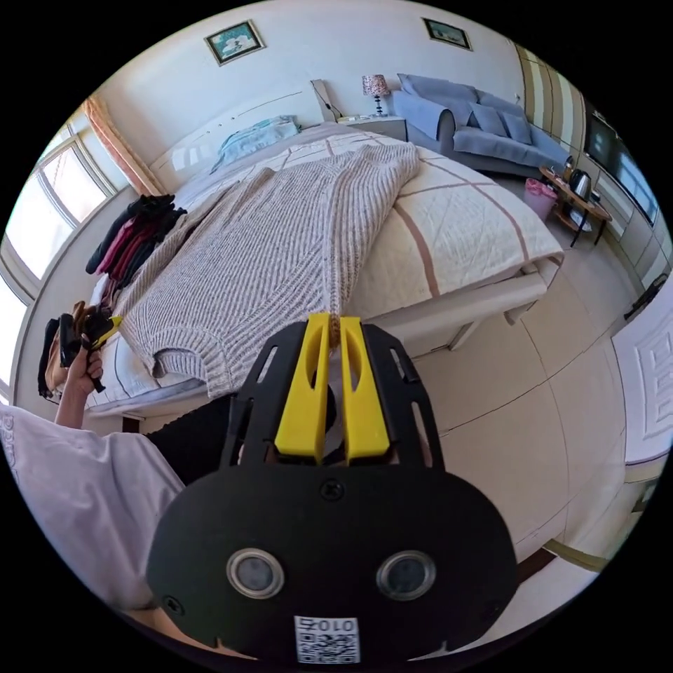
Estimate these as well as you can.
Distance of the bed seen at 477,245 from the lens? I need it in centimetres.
21.4
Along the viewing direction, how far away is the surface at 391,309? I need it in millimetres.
255
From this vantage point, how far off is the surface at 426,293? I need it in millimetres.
244
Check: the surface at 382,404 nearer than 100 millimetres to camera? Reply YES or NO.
YES
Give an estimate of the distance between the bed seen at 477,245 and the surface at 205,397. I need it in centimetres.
60.2
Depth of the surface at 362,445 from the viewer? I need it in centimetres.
6.0
